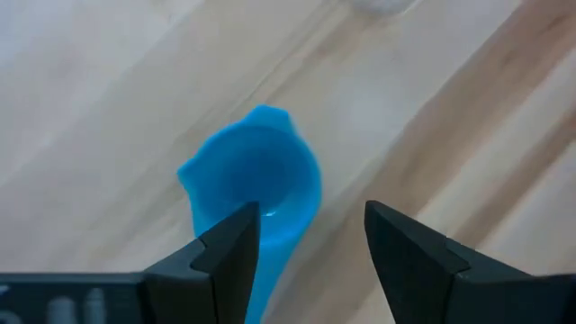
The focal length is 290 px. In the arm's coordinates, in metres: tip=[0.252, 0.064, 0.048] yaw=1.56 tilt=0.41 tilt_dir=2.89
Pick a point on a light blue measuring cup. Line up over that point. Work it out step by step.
Light blue measuring cup: at (256, 180)
Going straight down, the gripper lands at: (303, 206)
Error right in the image ~ -0.023 m
Error up in the image ~ 0.013 m
Image right, in the arm's axes = (cos(yaw), sin(yaw)) = (cos(1.56), sin(1.56)) = (0.011, 1.000)
Image up, in the arm's axes = (-sin(yaw), cos(yaw)) = (-1.000, 0.011)
Move = error right * image right + error up * image up = -0.023 * (0.011, 1.000) + 0.013 * (-1.000, 0.011) = (-0.013, -0.023) m
New position = tip + move = (0.252, 0.064) + (-0.013, -0.023) = (0.239, 0.041) m
Length of the move = sqrt((-0.013)**2 + (-0.023)**2) = 0.026 m
Lined up already (within 0.02 m)? 0.026 >= 0.02, so no
